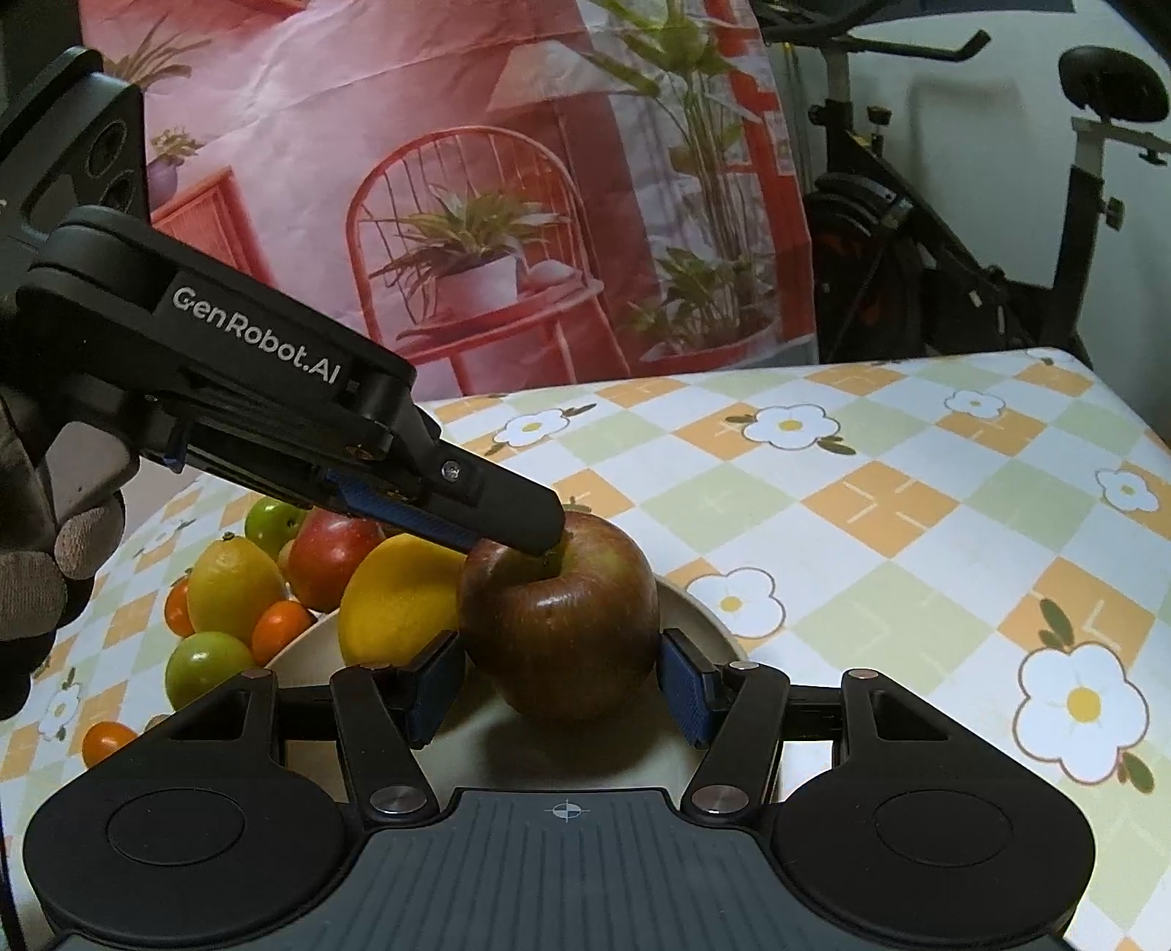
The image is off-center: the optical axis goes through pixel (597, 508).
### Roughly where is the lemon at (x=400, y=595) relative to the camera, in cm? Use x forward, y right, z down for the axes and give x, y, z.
(17.4, -5.2, 2.8)

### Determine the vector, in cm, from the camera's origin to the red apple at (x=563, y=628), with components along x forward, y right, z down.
(12.6, 0.1, 2.7)

